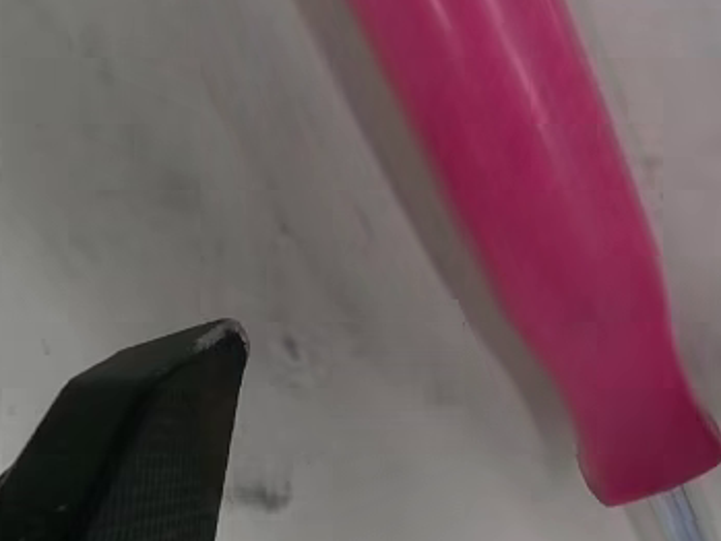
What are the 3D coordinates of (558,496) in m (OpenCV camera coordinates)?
(0.029, 0.034, 0.116)

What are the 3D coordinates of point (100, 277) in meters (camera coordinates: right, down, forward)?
(-0.033, 0.001, 0.110)

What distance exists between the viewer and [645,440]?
0.093m

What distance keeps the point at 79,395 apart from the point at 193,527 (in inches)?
0.73

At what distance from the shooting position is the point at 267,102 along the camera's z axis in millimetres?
100

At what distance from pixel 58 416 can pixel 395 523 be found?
0.061m

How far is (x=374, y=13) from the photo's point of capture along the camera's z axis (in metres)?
0.083

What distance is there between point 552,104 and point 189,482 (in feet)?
0.176

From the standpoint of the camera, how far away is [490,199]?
3.43 inches

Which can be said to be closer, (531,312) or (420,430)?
(531,312)

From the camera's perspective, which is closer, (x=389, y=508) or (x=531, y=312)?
(x=531, y=312)

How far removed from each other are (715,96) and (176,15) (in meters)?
0.065

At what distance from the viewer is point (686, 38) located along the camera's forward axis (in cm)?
9.2

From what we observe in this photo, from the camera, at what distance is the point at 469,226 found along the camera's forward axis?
91 millimetres

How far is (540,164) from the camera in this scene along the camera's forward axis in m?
0.084

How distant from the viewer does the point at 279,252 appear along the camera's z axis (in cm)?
10.6

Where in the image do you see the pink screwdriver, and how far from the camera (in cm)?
(494, 145), 8.4 cm
